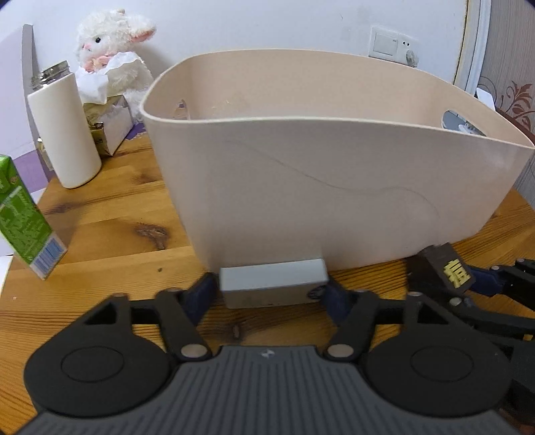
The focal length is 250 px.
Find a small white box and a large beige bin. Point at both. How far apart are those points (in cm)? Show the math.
Small white box: at (273, 283), depth ≈ 13.1 cm
Large beige bin: at (334, 187), depth ≈ 10.1 cm
Gap in the image plane ≈ 5.4 cm
Depth gap = 13.1 - 10.1 = 3.0 cm
Total distance = sqrt(gap in the image plane^2 + depth gap^2) = sqrt(5.4^2 + 3.0^2) = 6.2 cm
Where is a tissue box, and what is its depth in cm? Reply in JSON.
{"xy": [110, 123], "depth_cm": 28.5}
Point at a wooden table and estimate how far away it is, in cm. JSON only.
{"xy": [110, 214], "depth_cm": 21.5}
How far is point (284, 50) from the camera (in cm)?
22.4
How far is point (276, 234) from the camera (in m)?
0.122
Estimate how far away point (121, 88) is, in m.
0.314
